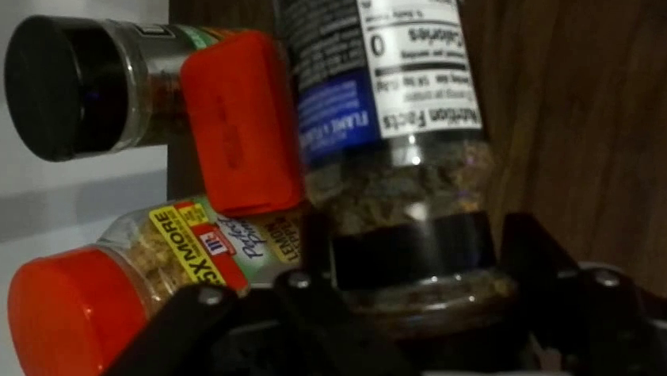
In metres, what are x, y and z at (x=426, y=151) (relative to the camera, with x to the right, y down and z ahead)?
(0.022, -0.009, 0.136)

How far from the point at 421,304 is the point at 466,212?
0.082 ft

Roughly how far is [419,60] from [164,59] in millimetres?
135

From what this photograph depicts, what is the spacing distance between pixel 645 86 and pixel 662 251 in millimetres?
60

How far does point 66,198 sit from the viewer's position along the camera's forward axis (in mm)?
431

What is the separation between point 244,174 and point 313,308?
0.363ft

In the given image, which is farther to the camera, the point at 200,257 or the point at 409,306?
the point at 200,257

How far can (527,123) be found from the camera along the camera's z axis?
235mm

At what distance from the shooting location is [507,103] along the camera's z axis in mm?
238

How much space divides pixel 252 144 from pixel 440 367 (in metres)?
0.114

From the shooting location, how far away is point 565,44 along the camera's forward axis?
222 millimetres

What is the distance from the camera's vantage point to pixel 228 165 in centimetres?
22.1

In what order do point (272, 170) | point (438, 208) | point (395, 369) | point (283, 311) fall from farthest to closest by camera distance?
1. point (272, 170)
2. point (438, 208)
3. point (283, 311)
4. point (395, 369)

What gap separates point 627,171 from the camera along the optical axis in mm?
218

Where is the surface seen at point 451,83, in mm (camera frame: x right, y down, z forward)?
(28, -25, 142)

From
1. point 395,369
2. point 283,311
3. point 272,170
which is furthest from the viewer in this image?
point 272,170

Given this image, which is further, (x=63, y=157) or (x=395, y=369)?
(x=63, y=157)

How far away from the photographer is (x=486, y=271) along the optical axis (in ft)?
0.450

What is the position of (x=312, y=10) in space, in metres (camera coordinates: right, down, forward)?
(-0.005, -0.044, 0.145)

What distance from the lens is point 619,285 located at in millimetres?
126

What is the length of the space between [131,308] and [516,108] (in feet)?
0.539

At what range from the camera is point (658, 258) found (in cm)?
21.7

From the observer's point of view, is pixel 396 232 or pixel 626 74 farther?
pixel 626 74
